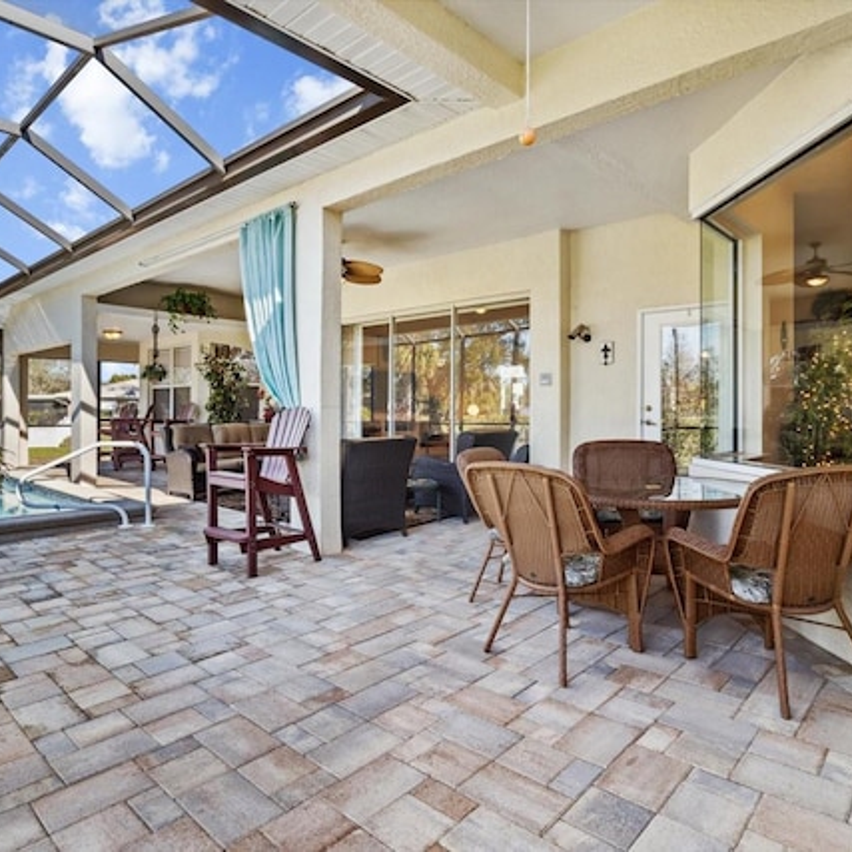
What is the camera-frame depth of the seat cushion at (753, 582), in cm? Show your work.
Opposite edges: (729, 584), (771, 584)
Real size parallel to the image plane ≈ 16.3 cm
Size in pixels = 771 - 729 = 42 px
Focal length ≈ 600 px
Depth = focal length × real size / size in pixels = 600 × 16.3 / 42 = 232.9 cm
